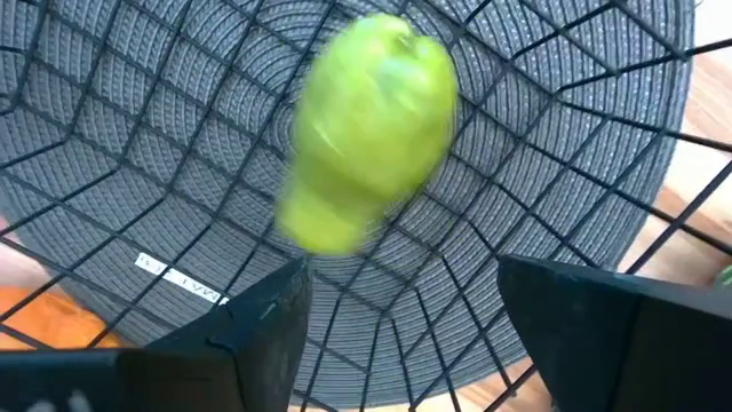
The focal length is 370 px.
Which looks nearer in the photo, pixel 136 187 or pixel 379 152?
pixel 379 152

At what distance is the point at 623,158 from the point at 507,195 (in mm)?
66

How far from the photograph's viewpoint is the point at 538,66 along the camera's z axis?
187 millimetres

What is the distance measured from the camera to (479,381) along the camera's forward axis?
24.8 centimetres

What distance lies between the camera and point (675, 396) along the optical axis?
0.170 feet

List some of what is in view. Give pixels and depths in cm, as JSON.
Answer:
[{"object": "light green pepper", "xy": [366, 126], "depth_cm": 14.0}]

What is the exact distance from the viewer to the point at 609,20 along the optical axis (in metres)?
0.178

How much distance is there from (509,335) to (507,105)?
0.464 feet

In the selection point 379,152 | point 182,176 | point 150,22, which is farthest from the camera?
point 182,176

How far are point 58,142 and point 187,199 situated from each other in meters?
0.073

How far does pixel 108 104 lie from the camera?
7.62 inches

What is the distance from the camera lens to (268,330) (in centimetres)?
7.2

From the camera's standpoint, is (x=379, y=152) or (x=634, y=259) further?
(x=634, y=259)

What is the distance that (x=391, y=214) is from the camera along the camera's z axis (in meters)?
0.211

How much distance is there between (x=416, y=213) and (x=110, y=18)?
18.5cm

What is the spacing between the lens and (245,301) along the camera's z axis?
76 mm

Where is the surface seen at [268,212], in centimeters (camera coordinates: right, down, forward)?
(-6.0, 0.3, 21.2)

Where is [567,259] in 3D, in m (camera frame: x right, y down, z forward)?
(0.115, 0.031, 0.217)
